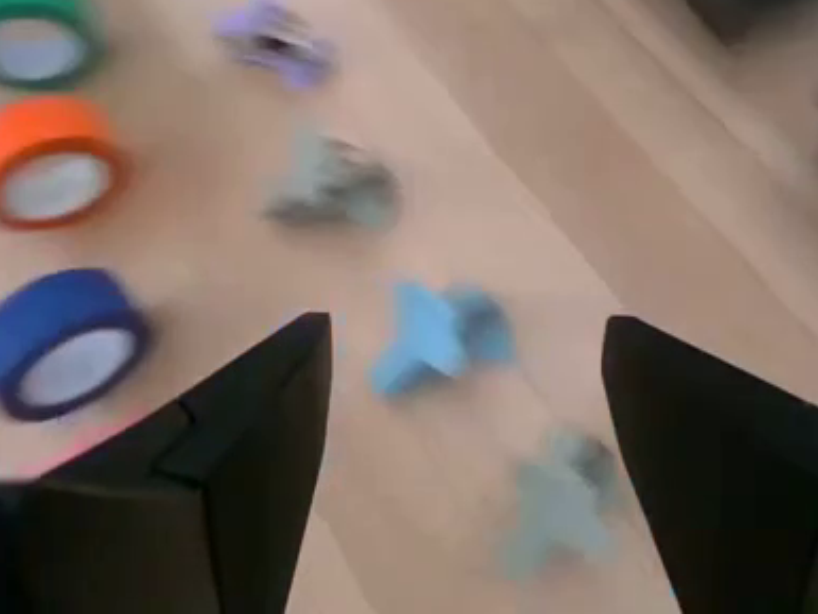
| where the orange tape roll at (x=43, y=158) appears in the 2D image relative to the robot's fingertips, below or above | Above. |
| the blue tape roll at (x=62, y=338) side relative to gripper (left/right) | Left. |
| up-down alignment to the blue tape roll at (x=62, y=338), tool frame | 2.6 inches down. |
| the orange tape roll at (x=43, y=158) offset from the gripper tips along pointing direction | 7.0 inches. |
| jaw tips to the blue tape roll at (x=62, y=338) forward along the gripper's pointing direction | 4.7 inches. |
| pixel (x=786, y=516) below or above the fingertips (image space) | Below. |
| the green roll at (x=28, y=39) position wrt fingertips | 7.8 inches to the left, then 1.0 inches up, then 9.9 inches forward. |
